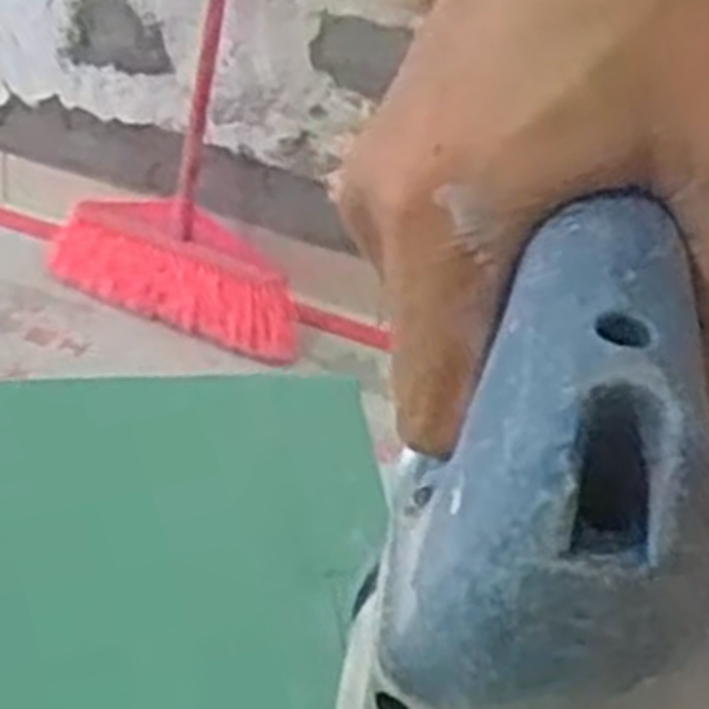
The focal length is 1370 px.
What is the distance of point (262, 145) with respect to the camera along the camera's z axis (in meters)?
1.674

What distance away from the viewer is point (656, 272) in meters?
0.238

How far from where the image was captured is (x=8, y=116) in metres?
1.777

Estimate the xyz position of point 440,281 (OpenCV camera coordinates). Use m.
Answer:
(0.016, -0.014, 0.259)

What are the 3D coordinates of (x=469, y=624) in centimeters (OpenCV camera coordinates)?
(1.9, 4.4, 23.0)

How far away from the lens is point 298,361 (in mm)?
1703

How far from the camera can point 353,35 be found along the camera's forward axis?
62.06 inches

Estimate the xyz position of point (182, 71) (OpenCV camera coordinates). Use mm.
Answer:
(-210, -346, 1651)

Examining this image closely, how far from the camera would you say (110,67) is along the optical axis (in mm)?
1692

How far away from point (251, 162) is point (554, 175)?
4.795 feet

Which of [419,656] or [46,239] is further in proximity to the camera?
[46,239]

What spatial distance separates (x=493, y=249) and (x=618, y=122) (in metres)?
0.033

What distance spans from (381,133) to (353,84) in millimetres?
1371

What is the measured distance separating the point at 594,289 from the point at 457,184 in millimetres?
37

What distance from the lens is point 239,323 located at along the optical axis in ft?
5.569

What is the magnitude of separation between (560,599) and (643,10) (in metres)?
0.114

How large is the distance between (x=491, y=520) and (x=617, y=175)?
74 millimetres

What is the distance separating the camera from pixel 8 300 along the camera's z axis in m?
1.712

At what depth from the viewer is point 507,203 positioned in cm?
25.4
